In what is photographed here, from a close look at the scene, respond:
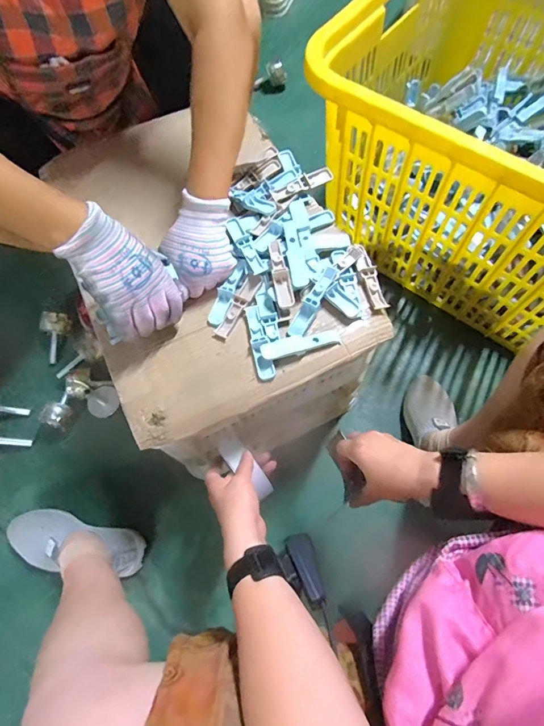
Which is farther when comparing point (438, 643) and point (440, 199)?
point (440, 199)

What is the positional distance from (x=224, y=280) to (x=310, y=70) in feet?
1.12

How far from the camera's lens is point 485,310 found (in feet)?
2.55

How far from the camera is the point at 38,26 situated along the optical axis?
482 mm

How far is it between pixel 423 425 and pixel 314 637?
43.6 centimetres

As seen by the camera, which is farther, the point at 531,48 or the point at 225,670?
the point at 531,48

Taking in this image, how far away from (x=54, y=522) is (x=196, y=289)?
49.2 cm

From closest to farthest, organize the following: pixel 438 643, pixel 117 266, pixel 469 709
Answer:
pixel 469 709 → pixel 438 643 → pixel 117 266

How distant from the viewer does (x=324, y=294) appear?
0.50 meters

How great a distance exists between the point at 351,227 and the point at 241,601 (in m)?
0.74

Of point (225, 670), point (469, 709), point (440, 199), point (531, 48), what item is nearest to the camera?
point (469, 709)

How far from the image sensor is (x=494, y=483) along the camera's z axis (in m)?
0.35

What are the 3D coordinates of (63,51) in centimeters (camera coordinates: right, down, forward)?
(-26.9, -40.1, 51.3)

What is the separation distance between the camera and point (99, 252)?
0.40 m

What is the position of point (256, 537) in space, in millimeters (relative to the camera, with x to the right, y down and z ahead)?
(-16, 186, 426)

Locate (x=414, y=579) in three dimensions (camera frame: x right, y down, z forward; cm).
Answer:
(14.9, 22.7, 41.6)

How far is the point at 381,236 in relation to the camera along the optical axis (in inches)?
31.22

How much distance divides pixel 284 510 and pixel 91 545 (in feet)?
1.03

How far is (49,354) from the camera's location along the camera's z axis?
2.801 ft

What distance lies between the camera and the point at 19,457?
2.579ft

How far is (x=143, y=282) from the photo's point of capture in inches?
16.99

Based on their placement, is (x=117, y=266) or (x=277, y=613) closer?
(x=277, y=613)

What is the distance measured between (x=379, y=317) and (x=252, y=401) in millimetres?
195
